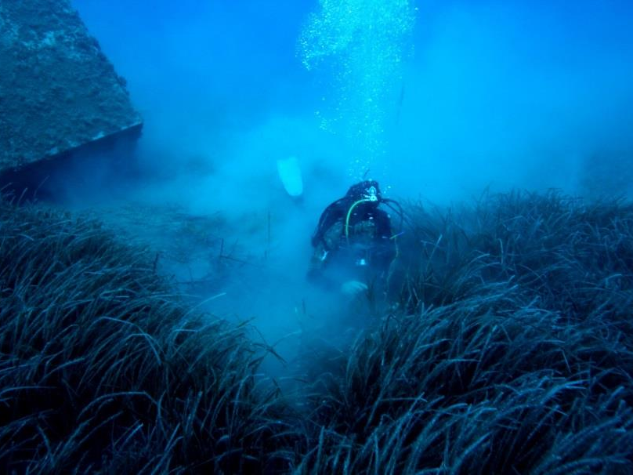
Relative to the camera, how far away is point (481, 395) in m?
1.84

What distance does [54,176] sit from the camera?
5.04 meters

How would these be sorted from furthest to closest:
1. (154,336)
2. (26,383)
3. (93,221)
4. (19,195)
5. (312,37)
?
(312,37)
(19,195)
(93,221)
(154,336)
(26,383)

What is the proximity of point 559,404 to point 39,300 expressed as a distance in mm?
3076

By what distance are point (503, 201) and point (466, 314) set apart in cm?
329

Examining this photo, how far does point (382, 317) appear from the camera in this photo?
269 cm

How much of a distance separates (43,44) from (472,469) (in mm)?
7047

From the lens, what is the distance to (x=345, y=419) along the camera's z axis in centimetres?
185

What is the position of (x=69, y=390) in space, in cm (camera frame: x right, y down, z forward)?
(-116, 72, 167)

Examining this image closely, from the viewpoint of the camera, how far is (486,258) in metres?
3.37

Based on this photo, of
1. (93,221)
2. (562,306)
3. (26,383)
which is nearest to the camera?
(26,383)

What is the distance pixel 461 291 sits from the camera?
108 inches

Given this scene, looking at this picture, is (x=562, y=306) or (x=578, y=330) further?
(x=562, y=306)

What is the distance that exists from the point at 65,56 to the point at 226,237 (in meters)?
3.65

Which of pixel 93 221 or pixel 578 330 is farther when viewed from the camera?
pixel 93 221

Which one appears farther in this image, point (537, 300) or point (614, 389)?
point (537, 300)

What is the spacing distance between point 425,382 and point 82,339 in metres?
1.87

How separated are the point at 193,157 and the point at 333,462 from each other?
7547mm

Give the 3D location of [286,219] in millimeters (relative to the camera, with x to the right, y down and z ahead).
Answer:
(-496, -309, 5830)

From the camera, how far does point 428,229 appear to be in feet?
14.0

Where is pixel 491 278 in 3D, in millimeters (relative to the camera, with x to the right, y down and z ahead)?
(1693, 397, 3237)

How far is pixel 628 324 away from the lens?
96.5 inches

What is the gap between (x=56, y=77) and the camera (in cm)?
512
